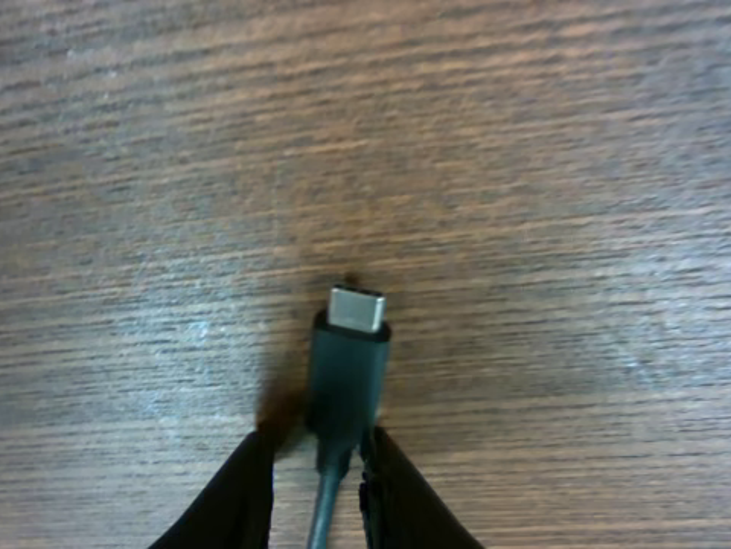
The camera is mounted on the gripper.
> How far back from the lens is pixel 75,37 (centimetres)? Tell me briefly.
Pixel 75,37 appears at a camera distance of 6.1 centimetres.
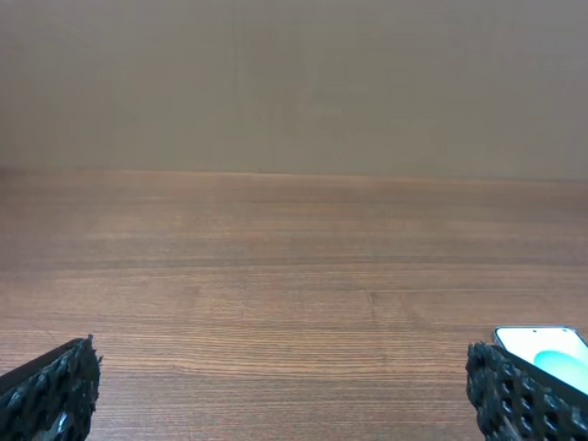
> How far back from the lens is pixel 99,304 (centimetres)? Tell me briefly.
Pixel 99,304 appears at a camera distance of 36.1 centimetres.
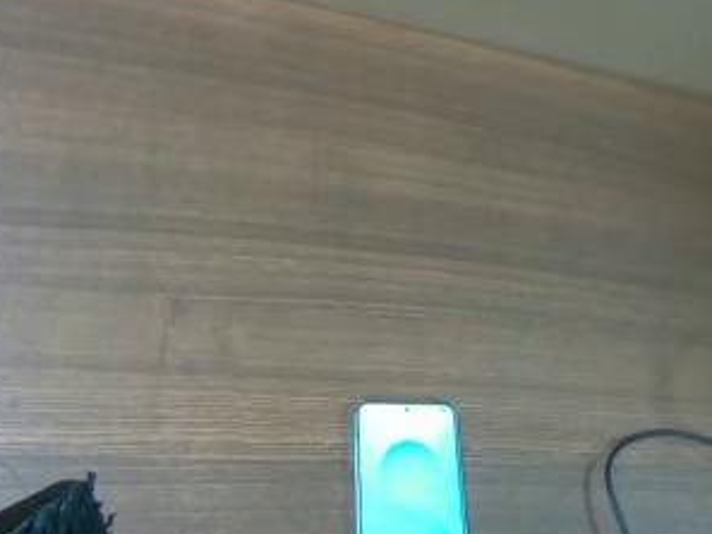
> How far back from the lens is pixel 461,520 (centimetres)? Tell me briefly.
Pixel 461,520 appears at a camera distance of 49.9 centimetres.
